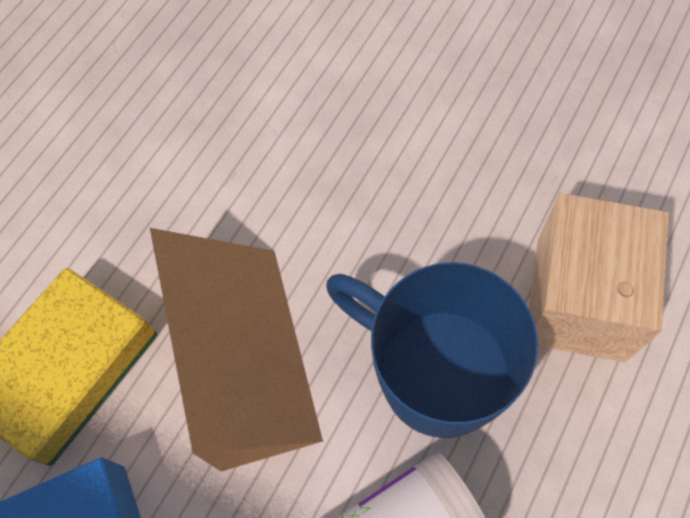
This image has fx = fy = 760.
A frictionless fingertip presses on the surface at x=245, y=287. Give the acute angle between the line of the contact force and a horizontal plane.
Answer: 40 degrees
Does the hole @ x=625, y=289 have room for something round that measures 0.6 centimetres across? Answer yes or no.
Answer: Yes
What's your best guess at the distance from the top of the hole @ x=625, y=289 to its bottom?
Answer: 0.3 centimetres
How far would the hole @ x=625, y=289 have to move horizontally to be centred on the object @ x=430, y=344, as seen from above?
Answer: 10.1 centimetres
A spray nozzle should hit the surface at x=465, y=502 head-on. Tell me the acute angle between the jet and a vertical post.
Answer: 8 degrees
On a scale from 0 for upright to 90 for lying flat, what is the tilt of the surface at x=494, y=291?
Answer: 3 degrees
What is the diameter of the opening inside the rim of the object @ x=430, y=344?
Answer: 8.4 centimetres
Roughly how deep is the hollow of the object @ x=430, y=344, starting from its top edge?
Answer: 6.9 centimetres
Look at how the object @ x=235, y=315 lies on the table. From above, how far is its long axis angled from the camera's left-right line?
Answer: 75 degrees
